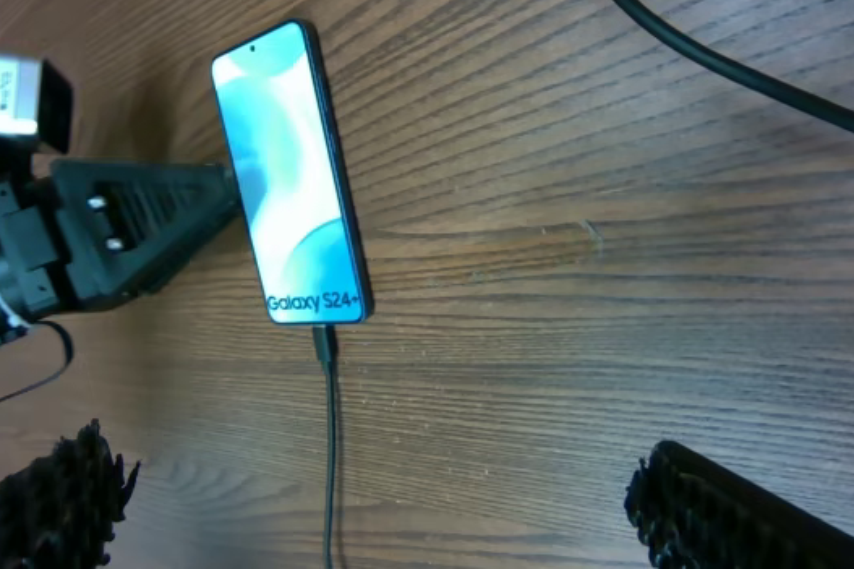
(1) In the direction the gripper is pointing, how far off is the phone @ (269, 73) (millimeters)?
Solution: around 222 millimeters
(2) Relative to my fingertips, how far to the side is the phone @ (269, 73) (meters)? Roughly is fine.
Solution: 0.07 meters left
